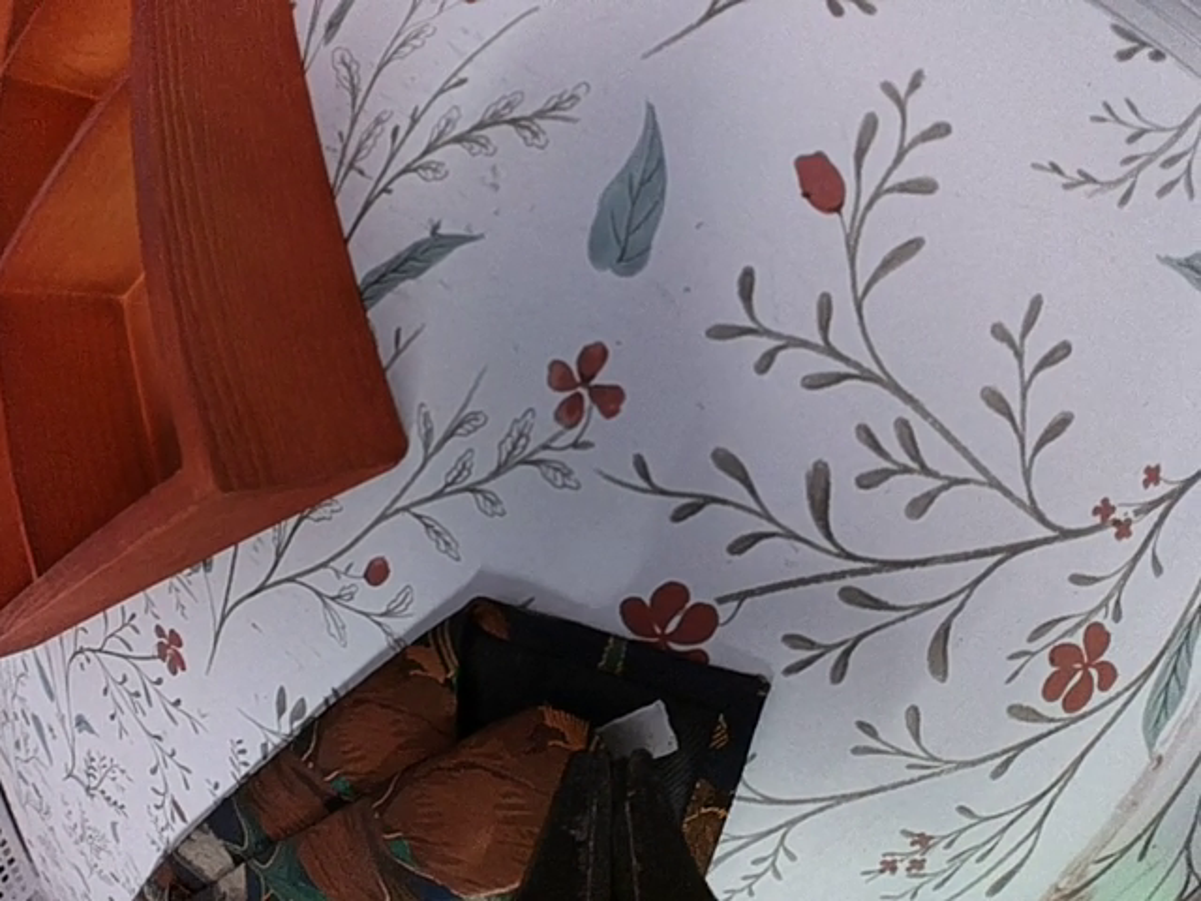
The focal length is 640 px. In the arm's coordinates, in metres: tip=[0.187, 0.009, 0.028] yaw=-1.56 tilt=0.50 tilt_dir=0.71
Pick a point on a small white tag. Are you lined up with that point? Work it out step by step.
Small white tag: pixel (640, 729)
Going straight down, the gripper lands at: (641, 728)
Offset right in the picture ≈ 0.000 m
Offset up in the picture ≈ 0.000 m
Picture right, in the arm's axes = (cos(yaw), sin(yaw)) = (cos(-1.56), sin(-1.56)) = (0.011, -1.000)
Picture up, in the arm's axes = (-sin(yaw), cos(yaw)) = (1.000, 0.011)
Move = offset right × picture right + offset up × picture up = 0.000 × (0.011, -1.000) + 0.000 × (1.000, 0.011) = (0.000, 0.000) m
Target = tip + move = (0.187, 0.009) + (0.000, 0.000) = (0.187, 0.009) m
Length of the move = √(0.000² + 0.000²) = 0.000 m
Lined up (within 0.02 m)? 0.000 < 0.02, so yes
